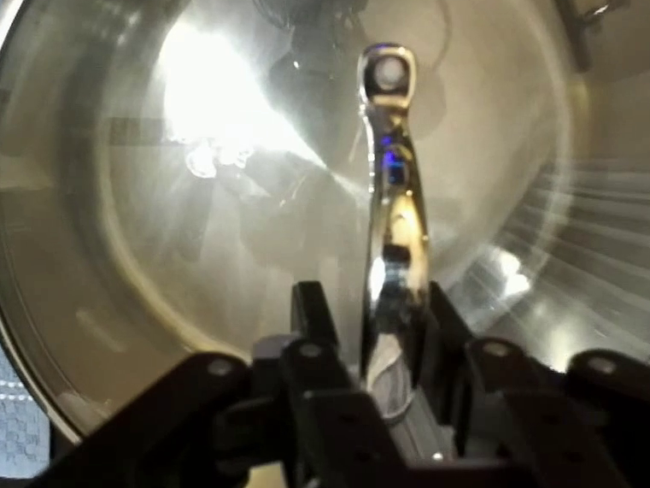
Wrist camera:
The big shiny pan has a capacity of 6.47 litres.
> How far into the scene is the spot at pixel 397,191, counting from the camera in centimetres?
The camera is 15.7 centimeters from the spot at pixel 397,191.
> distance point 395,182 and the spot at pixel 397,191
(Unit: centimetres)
Looks like 0.3 centimeters.
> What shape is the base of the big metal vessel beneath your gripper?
Round
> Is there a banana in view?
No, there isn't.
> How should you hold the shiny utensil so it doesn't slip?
Firmly, since it's smooth metal
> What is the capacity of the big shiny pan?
The big shiny pan has a capacity of 6.47 litres.
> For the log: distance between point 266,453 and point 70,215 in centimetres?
Estimated: 16.2 centimeters.
